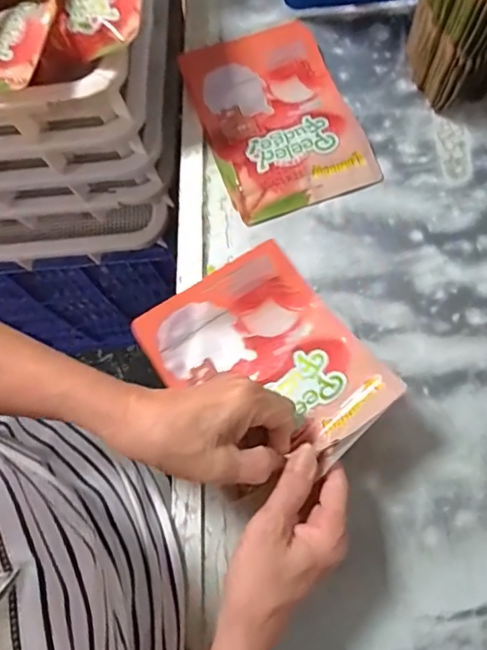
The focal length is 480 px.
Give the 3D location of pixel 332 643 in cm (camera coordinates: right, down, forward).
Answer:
(6.9, 23.0, 36.7)

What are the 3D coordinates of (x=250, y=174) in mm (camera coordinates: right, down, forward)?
(10, -160, 488)

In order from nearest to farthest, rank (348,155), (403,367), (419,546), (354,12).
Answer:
(419,546) → (403,367) → (348,155) → (354,12)

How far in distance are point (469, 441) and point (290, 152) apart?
0.329 meters

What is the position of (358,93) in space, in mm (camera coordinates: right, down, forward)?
(135, -271, 516)

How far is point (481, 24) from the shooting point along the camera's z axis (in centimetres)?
37.0

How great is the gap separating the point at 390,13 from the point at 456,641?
0.649 meters

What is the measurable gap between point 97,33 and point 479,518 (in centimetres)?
54.4

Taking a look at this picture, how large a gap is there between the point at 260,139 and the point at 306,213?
103 mm

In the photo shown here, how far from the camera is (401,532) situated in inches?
15.01

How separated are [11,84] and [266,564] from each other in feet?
1.456

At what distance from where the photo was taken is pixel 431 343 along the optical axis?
0.419 metres

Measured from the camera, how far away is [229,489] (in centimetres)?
41.0

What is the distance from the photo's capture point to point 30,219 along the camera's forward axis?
668mm

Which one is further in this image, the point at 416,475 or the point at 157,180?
the point at 157,180

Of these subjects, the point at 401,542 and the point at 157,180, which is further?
the point at 157,180

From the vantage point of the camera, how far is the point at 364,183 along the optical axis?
0.475 meters

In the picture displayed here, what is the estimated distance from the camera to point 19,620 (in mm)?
248

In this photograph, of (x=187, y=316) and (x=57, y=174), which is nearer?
(x=187, y=316)

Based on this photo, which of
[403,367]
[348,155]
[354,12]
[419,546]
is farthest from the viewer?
[354,12]

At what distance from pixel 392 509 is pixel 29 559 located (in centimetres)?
26.0

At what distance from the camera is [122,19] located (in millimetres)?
426

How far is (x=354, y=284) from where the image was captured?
445mm
